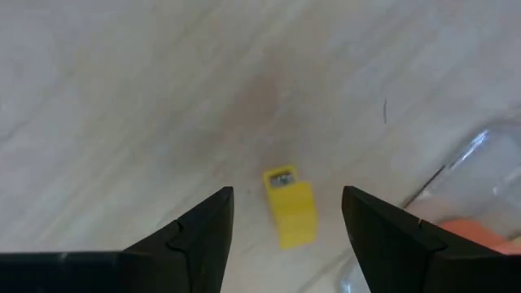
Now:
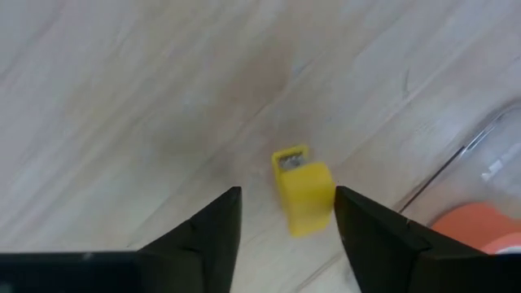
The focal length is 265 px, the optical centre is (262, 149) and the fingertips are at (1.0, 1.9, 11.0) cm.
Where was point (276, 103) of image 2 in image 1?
[266, 129]
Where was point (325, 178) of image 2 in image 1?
[311, 196]
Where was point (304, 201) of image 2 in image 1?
[294, 216]
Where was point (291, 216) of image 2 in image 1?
[282, 229]
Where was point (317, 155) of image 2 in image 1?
[303, 175]
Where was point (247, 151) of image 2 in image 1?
[240, 171]
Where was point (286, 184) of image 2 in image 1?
[277, 200]
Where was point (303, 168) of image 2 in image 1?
[291, 186]
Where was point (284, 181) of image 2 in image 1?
[274, 197]
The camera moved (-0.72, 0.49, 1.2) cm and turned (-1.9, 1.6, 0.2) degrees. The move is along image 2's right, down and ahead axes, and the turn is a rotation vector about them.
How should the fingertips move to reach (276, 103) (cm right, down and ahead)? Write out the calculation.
Match in image 1: (266, 129)
Lens distortion: small
Without the rotation = (266, 129) rotated by (1.9, -1.6, -0.2) degrees = (259, 120)
Parallax in x = 259 - 276 = -17 px
Pixels from centre = 259 - 262 = -3 px
Depth = (focal length * move right - pixels from centre * move ahead) / parallax = (265 * (-0.72) - (-3) * 1.2) / (-17) = (-190.8 - (-3.6)) / (-17) = -187.2 / (-17) = 11.0 cm
Right of the camera = (x - centre x) * depth / focal length = (276 - 262) * 11.0 / 265 = 0.6 cm
Down from the camera = (y - centre y) * depth / focal length = (103 - 149) * 11.0 / 265 = -1.9 cm
From the fingertips = (right, down, depth) - fingertips = (0.6, -1.9, 11.0) - (1.0, 1.9, 11.0) = (-0.4, -3.8, 0.0) cm
Would the fingertips close on that exact spot? no
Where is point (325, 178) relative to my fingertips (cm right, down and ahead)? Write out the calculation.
Match in image 1: (311, 196)
Lens distortion: small
Without the rotation = (311, 196) rotated by (1.9, -1.6, -0.2) degrees = (303, 187)
Parallax in x = 303 - 325 = -22 px
Pixels from centre = 303 - 262 = 41 px
Depth = (focal length * move right - pixels from centre * move ahead) / parallax = (265 * (-0.72) - 41 * 1.2) / (-22) = (-190.8 - 49.2) / (-22) = -240 / (-22) = 10.9 cm
Right of the camera = (x - centre x) * depth / focal length = (325 - 262) * 10.9 / 265 = 2.6 cm
Down from the camera = (y - centre y) * depth / focal length = (178 - 149) * 10.9 / 265 = 1.2 cm
From the fingertips = (right, down, depth) - fingertips = (2.6, 1.2, 10.9) - (1.0, 1.9, 11.0) = (1.6, -0.7, -0.1) cm
Would the fingertips close on that exact spot? yes
